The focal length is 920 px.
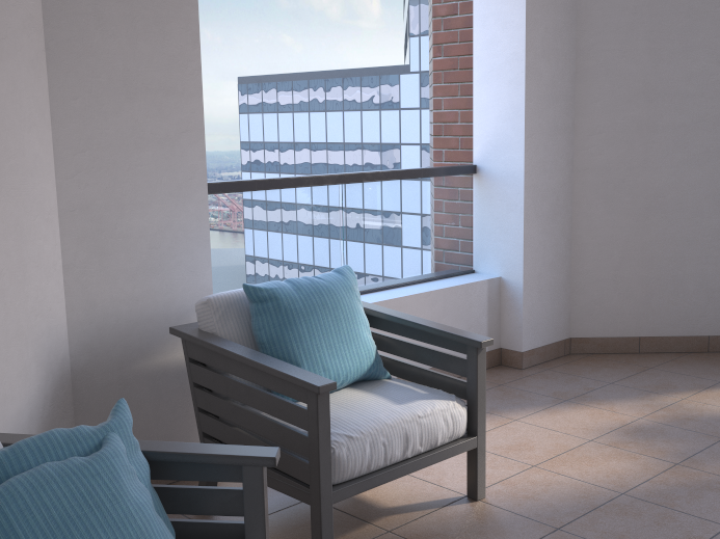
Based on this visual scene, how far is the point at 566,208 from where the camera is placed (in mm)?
5102

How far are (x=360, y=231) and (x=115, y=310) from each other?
154 cm

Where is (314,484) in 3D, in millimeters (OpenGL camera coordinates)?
(-137, -646, -2764)

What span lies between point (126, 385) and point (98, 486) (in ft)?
5.01

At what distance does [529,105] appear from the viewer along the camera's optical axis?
4.78m

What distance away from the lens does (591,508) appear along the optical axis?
10.4 ft

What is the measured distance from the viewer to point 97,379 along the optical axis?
10.7 ft

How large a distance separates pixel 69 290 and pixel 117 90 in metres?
0.70

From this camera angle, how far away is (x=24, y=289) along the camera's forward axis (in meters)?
2.83

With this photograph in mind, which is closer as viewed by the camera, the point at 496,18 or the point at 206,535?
the point at 206,535

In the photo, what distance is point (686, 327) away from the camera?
522 cm

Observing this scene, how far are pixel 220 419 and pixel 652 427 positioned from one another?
1.96 metres

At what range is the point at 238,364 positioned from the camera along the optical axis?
117 inches

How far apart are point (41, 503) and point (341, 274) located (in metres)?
1.75

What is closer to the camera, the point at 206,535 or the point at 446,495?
the point at 206,535

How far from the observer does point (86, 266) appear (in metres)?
3.20

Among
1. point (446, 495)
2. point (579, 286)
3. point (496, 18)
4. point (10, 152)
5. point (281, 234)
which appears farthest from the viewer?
point (579, 286)

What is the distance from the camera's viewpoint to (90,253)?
321cm

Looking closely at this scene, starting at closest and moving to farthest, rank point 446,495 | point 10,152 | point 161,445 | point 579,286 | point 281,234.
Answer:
point 161,445 → point 10,152 → point 446,495 → point 281,234 → point 579,286

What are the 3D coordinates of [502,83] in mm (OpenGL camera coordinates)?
(750, 979, -4841)

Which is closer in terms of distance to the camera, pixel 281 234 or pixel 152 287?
pixel 152 287

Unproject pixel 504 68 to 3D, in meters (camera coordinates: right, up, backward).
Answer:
(0.76, 1.06, -4.82)

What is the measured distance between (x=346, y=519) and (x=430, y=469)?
0.54 m
